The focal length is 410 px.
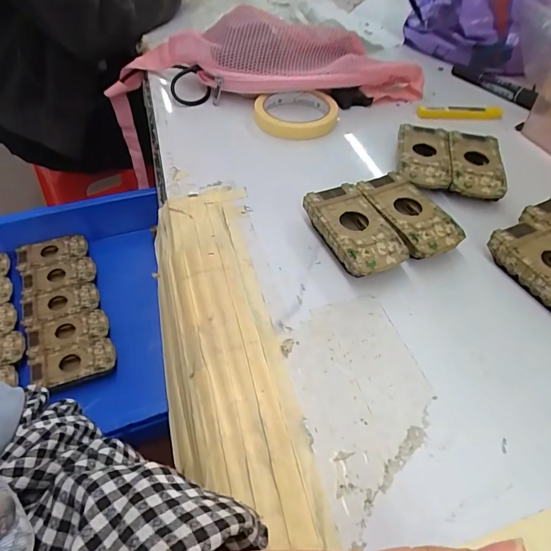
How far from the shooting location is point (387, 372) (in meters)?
0.275

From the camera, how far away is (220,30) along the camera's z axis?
1.615 ft

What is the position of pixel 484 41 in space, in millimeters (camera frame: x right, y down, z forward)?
(282, -317, 552)

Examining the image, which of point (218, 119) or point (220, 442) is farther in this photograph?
point (218, 119)

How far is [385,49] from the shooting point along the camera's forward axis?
0.649 meters

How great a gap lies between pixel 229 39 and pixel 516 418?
0.488m

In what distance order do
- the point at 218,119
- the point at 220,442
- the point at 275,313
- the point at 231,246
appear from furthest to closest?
the point at 218,119, the point at 231,246, the point at 275,313, the point at 220,442

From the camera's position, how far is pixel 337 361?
28.0 centimetres

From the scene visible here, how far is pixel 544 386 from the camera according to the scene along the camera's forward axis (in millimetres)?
277

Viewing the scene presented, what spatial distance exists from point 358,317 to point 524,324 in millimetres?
126

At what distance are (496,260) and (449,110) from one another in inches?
9.93

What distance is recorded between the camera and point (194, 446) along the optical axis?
23.8 cm

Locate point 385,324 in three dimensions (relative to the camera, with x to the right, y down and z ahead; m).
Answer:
(0.082, 0.037, 0.303)

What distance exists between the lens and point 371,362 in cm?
27.9

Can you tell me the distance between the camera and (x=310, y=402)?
0.850 feet

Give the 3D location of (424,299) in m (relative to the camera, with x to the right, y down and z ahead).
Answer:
(0.116, 0.019, 0.318)

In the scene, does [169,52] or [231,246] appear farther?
[169,52]

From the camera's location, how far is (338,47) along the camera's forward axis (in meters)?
0.535

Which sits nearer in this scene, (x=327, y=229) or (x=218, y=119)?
(x=327, y=229)

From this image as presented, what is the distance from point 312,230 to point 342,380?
0.143 metres

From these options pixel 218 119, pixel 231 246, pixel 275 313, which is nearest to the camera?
pixel 275 313

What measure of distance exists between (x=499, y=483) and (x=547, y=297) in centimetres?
14.8

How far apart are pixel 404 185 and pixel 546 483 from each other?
0.809 ft
